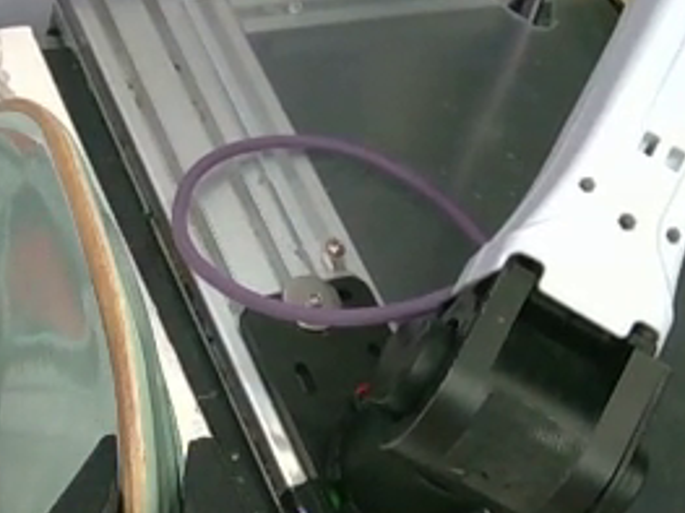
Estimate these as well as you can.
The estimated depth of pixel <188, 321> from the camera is 0.47m.
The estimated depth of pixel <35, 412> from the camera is 0.19m.
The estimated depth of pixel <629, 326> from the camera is 0.35m.
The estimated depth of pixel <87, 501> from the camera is 0.11m.
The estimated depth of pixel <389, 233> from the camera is 0.54m.
